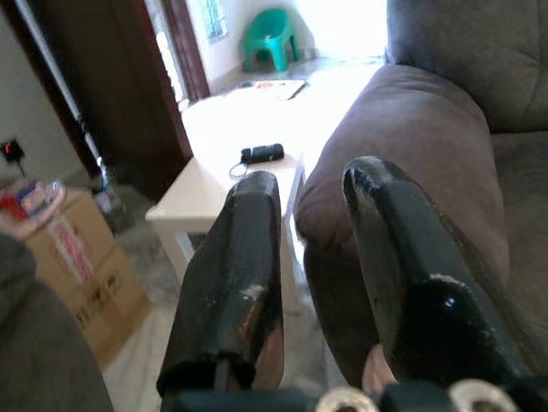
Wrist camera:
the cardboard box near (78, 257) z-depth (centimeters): 88.2
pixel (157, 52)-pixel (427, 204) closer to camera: pixel (427, 204)
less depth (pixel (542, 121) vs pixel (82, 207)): pixel (542, 121)
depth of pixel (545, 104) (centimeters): 74.7
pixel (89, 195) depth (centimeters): 90.5
